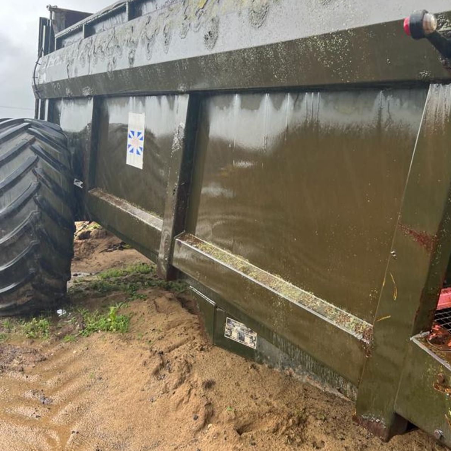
Input: In the real world, how long is the white sticker at pixel (x=136, y=140)?
Output: about 0.32 m
Input: If I'm looking through this camera, how far away is the white sticker at pixel (x=136, y=140)?
Output: about 3.79 m
